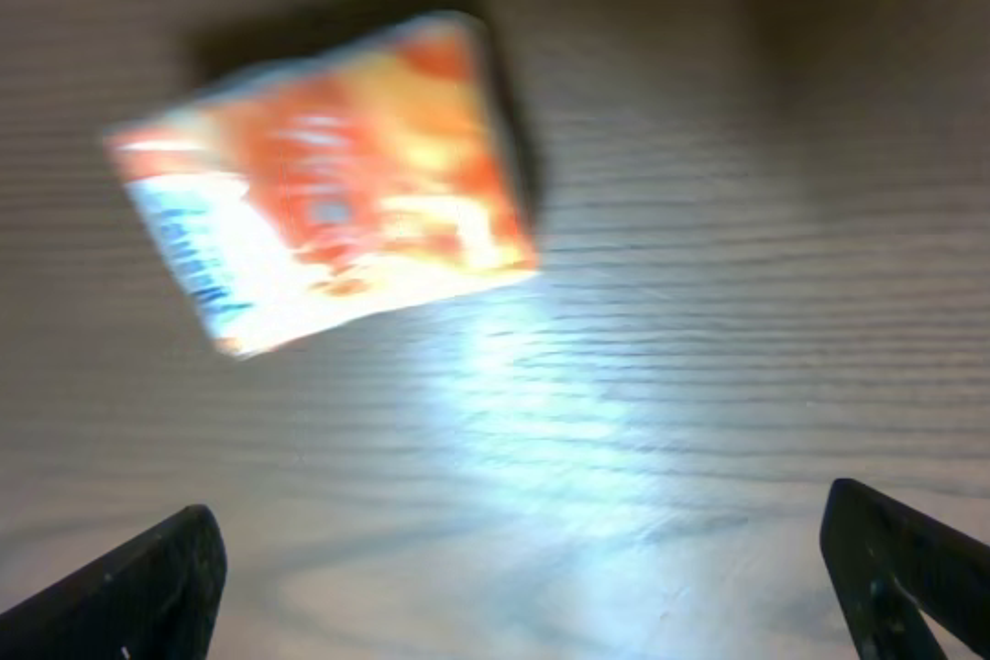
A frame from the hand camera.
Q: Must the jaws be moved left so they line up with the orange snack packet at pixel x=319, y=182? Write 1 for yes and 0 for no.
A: 1
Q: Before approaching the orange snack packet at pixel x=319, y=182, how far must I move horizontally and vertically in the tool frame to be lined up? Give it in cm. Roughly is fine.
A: 4 left and 5 up
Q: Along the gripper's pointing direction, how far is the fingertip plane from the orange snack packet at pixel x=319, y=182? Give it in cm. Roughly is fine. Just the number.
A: 5
